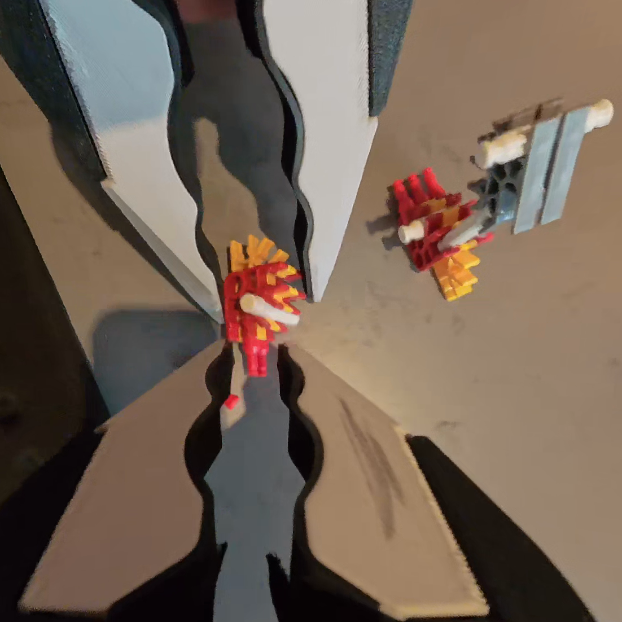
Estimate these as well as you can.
Distance of the spot at column 139, row 191 from the lens?
(A) 130 millimeters
(B) 240 millimeters
(A) 130 millimeters
Give me the depth of the spot at column 426, row 532.
(A) 33 millimeters
(B) 152 millimeters
(C) 71 millimeters
(D) 16 millimeters
(C) 71 millimeters
Quick sanity check: the spot at column 482, row 440 more than 300 millimeters out from the camera?
(A) No
(B) Yes
(A) No
Guess how far the spot at column 499, row 406 is from the lens.
(A) 186 millimeters
(B) 101 millimeters
(A) 186 millimeters
The spot at column 495, row 565 is less than 40 millimeters from camera, true?
(A) Yes
(B) No
(B) No
